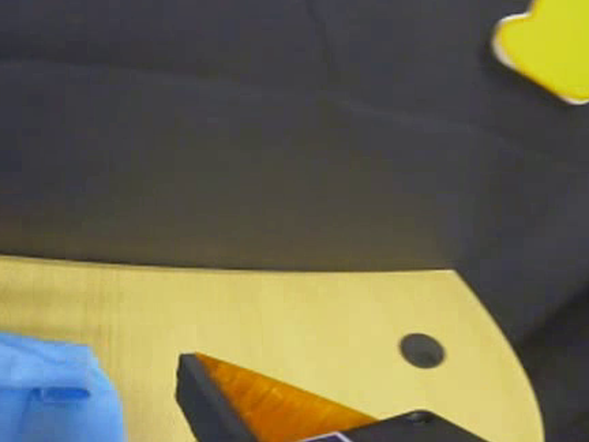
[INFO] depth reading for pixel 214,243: 379 millimetres
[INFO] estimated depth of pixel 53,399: 223 millimetres
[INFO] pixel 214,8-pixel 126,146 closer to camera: Pixel 214,8
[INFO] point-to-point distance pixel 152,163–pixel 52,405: 209 millimetres
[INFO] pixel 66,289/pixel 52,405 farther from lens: Pixel 66,289
